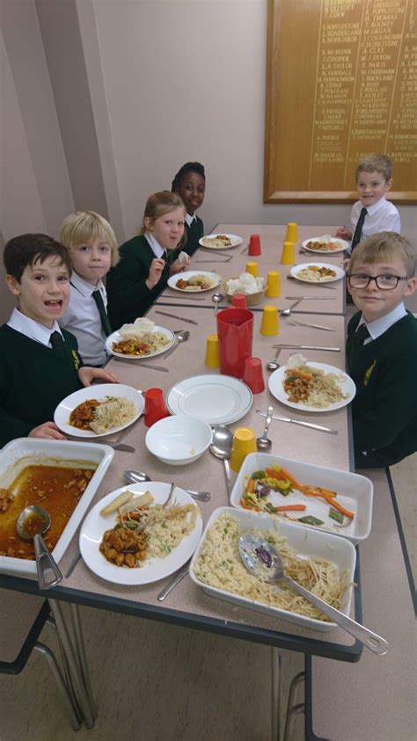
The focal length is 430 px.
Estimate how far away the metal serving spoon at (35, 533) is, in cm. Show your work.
Edges: (29, 506), (47, 589)
Physical size across the view ≈ 20.3 cm
Size in the image = √((47 − 29)² + (589 − 506)²) = 85 px
Distance = focal length × physical size ÷ size in the image = 430 × 20.3 ÷ 85 = 102.7 cm
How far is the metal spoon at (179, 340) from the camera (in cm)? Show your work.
Edges: (188, 330), (165, 358)
Physical size across the view ≈ 15.8 cm
Size in the image = √((188 − 165)² + (358 − 330)²) = 36 px
Distance = focal length × physical size ÷ size in the image = 430 × 15.8 ÷ 36 = 188.7 cm
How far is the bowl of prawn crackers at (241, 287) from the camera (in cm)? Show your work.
Edges: (222, 288), (265, 288)
Physical size across the view ≈ 21.7 cm
Size in the image = 265 − 222 = 43 px
Distance = focal length × physical size ÷ size in the image = 430 × 21.7 ÷ 43 = 217.0 cm
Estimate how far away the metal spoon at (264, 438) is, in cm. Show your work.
Edges: (269, 406), (267, 451)
Physical size across the view ≈ 13.1 cm
Size in the image = √((269 − 267)² + (451 − 406)²) = 45 px
Distance = focal length × physical size ÷ size in the image = 430 × 13.1 ÷ 45 = 125.2 cm
